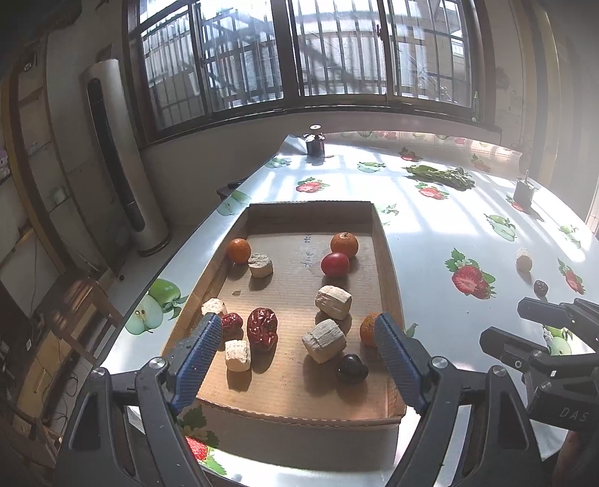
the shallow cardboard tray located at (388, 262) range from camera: 23.7cm
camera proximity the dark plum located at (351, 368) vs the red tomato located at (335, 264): The dark plum
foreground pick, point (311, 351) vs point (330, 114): Point (311, 351)
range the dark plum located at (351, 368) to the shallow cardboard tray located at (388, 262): 12.3cm
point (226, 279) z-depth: 28.7cm
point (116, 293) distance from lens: 135.8cm
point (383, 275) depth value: 24.5cm
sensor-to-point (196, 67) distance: 111.3cm
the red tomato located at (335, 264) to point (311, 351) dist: 10.8cm
